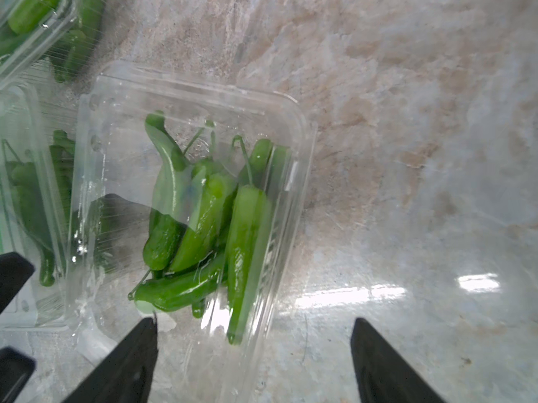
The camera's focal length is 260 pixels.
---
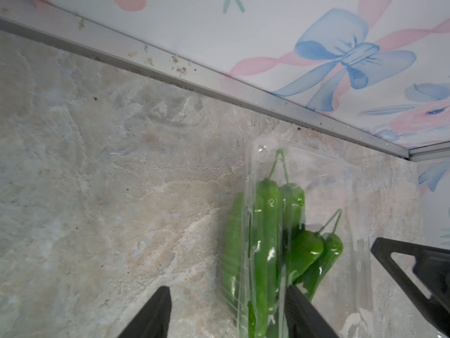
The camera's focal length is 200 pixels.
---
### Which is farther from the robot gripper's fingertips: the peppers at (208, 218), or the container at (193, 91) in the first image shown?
the container

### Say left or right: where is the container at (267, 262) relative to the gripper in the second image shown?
right

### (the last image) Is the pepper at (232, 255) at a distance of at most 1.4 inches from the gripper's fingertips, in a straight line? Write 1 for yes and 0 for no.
0

